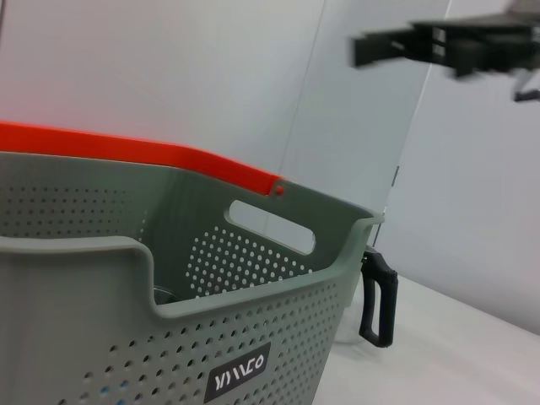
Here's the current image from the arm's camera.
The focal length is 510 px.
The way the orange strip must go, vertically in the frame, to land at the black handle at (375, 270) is down.
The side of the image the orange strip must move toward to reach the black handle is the right.
